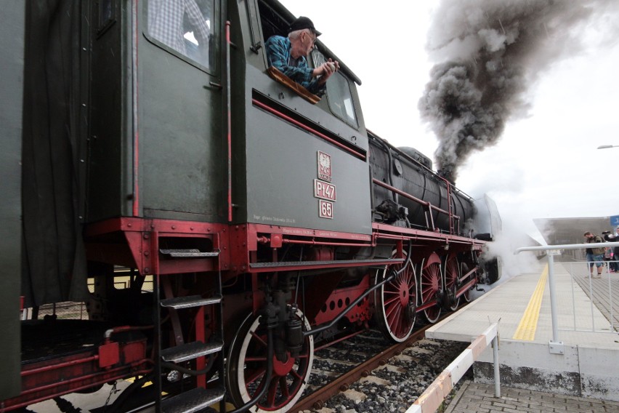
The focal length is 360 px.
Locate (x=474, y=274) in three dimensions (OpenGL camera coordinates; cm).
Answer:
(453, -186, -990)

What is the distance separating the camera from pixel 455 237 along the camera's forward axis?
721 centimetres

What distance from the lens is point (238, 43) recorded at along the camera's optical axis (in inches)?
102

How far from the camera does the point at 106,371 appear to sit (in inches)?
76.0

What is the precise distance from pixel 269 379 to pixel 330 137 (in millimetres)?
2186

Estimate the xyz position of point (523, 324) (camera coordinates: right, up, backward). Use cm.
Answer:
(279, -154, -471)

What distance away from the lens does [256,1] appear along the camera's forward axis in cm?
286

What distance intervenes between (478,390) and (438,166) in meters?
11.3

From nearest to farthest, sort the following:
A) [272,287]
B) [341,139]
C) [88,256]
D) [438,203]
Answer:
[88,256] → [272,287] → [341,139] → [438,203]

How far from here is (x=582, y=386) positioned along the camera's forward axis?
3.60 m

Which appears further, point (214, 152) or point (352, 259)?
point (352, 259)

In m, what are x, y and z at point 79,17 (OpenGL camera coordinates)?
(-1.44, 1.18, -2.26)

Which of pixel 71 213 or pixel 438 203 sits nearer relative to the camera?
pixel 71 213

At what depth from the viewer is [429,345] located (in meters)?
5.45

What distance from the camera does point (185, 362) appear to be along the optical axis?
2.48 metres

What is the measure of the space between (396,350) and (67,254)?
4281mm

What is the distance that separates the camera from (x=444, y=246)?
21.7ft

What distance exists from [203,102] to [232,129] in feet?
0.83

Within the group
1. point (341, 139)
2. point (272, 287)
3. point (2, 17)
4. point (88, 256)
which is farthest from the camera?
point (341, 139)

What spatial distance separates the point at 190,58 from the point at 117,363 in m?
1.90

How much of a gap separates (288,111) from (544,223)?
209 ft

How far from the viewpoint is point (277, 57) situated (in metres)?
2.96
